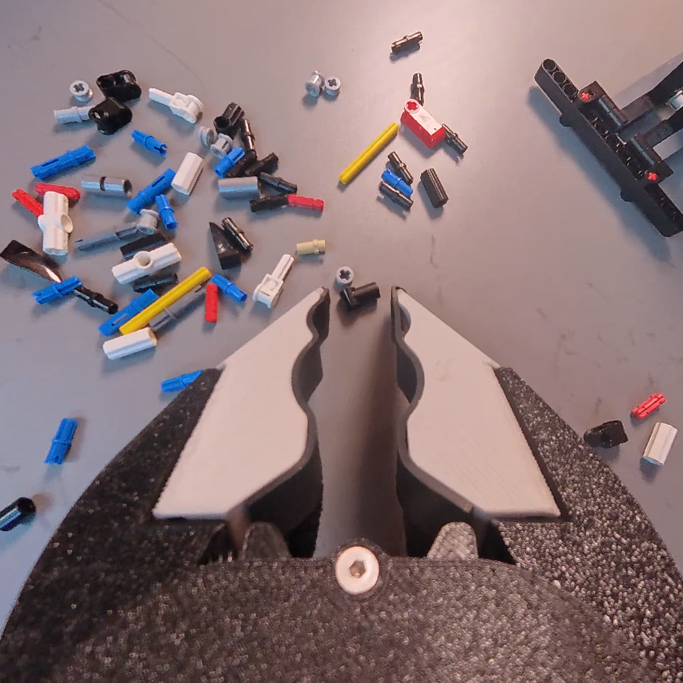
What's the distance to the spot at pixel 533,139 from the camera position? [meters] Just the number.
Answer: 0.175
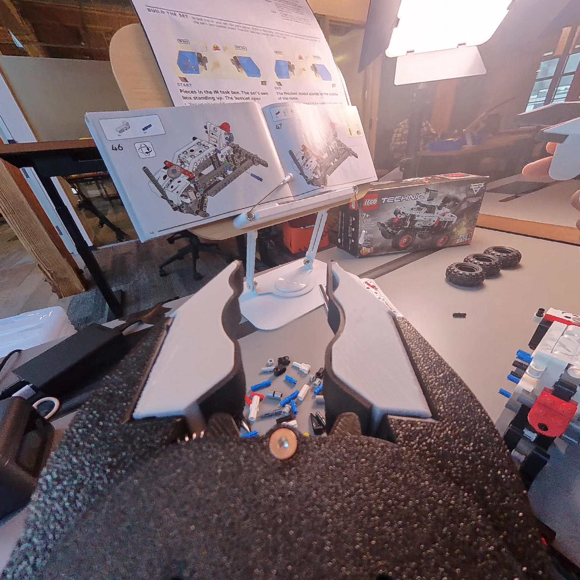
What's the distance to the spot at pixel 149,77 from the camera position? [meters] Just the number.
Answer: 0.260
